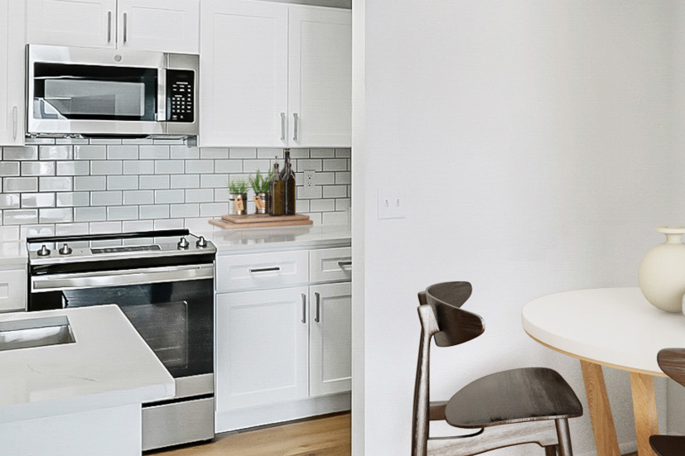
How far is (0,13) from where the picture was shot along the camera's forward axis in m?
3.79

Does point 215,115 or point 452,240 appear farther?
point 215,115

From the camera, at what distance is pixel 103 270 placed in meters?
3.73

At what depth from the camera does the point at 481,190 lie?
3127mm

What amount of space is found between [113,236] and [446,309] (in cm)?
230

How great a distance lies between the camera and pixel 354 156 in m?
2.95

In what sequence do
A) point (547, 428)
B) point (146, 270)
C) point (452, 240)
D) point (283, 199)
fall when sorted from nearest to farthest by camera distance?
point (547, 428) < point (452, 240) < point (146, 270) < point (283, 199)

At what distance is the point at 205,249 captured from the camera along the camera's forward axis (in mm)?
3868

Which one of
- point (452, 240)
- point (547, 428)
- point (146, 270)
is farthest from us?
point (146, 270)

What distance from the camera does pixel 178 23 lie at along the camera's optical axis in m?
4.06

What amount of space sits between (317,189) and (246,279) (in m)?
1.03

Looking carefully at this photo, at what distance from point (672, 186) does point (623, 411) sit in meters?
1.04

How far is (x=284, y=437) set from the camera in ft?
13.0

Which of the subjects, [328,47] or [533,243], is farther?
[328,47]

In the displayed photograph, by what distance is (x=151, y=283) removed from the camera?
12.3 feet

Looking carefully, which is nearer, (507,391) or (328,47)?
(507,391)

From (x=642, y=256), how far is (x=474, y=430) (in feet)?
4.12

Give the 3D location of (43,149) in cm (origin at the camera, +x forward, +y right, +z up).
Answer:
(427, -149, 43)

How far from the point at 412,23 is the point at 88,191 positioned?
7.14 ft

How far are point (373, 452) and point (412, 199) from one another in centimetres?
94

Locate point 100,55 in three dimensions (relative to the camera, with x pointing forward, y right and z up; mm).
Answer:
(3913, -1134, 841)

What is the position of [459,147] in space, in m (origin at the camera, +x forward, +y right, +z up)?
(3.07, 0.47, 0.32)

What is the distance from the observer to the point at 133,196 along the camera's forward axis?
14.5 ft
